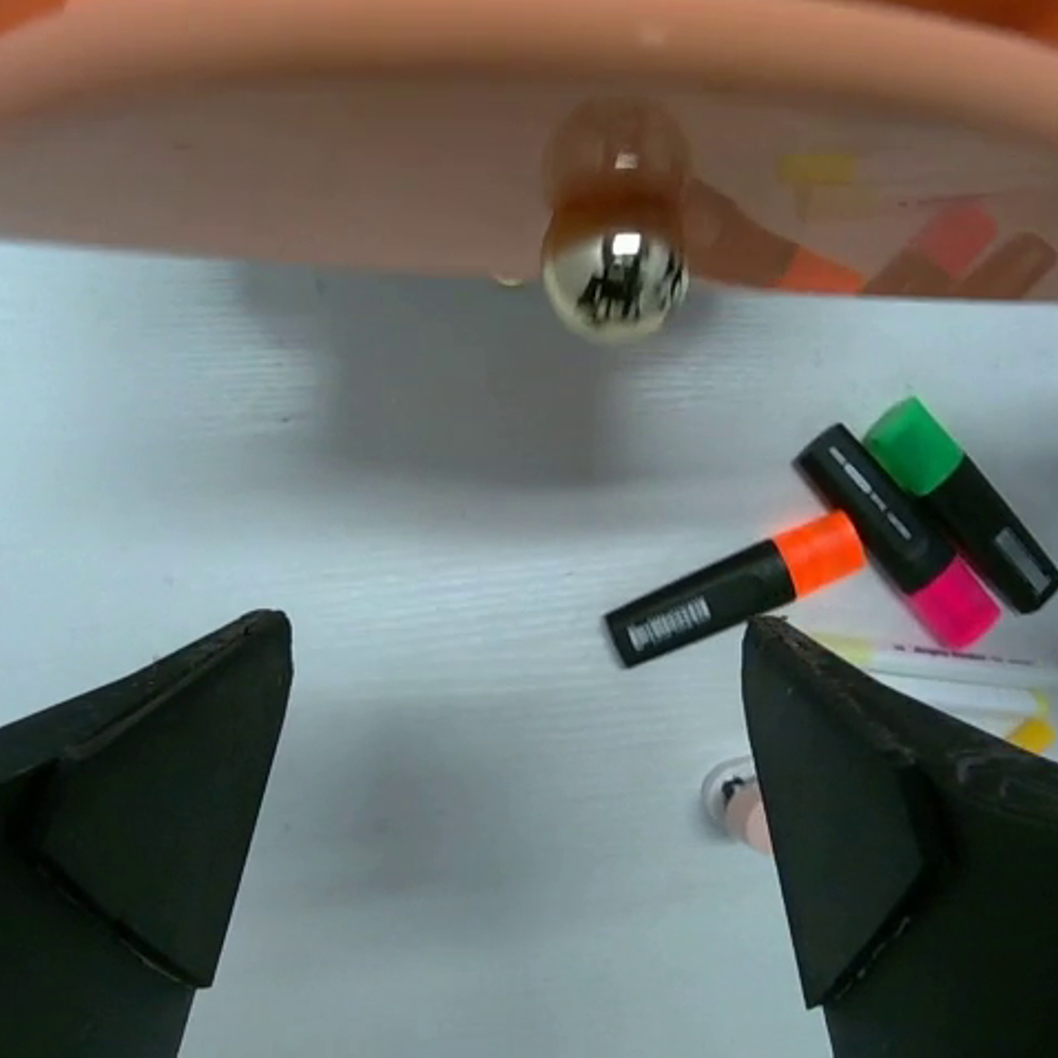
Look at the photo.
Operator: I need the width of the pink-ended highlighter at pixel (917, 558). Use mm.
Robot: Around 26 mm
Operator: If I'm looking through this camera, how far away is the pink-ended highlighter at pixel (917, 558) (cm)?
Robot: Around 34.9 cm
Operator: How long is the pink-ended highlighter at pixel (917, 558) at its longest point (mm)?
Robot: Around 107 mm
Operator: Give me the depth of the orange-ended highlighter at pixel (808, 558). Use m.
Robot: Around 0.343 m
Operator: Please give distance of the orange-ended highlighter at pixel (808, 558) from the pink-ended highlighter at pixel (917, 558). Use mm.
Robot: Around 47 mm
